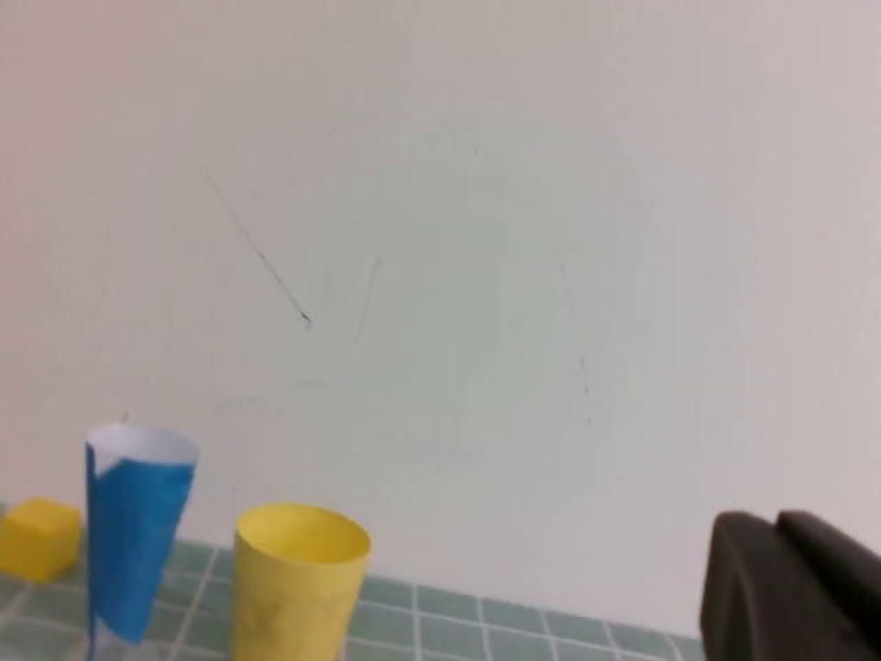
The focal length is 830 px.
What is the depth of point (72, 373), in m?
0.601
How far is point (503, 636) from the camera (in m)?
0.594
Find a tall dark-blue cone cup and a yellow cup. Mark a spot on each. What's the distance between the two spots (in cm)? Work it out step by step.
Tall dark-blue cone cup: pixel (132, 529), depth ≈ 43.5 cm
Yellow cup: pixel (299, 583), depth ≈ 45.0 cm
Offset in the image plane ≈ 9.0 cm
Depth offset = 45.0 − 43.5 = 1.5 cm
Distance = √(offset in the image plane² + depth offset²) = √(9.0² + 1.5²) = 9.1 cm
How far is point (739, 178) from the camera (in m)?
0.596
